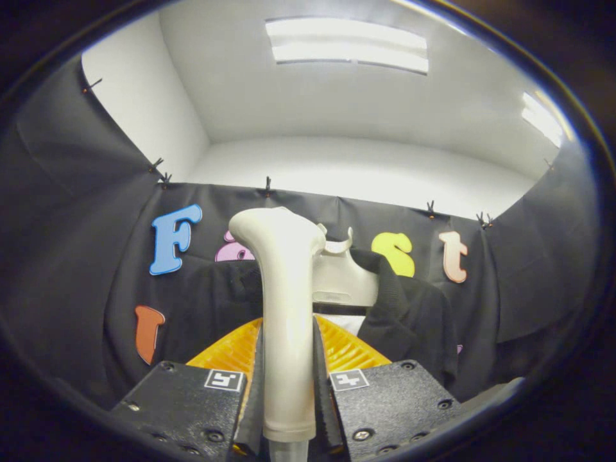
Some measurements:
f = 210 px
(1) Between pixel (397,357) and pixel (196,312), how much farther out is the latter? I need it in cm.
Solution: 3.6
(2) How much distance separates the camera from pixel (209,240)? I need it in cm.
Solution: 80.1
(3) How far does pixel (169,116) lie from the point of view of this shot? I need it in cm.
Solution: 134.0
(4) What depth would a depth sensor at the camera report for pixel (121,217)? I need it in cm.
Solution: 60.7
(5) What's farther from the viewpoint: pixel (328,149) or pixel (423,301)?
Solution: pixel (328,149)
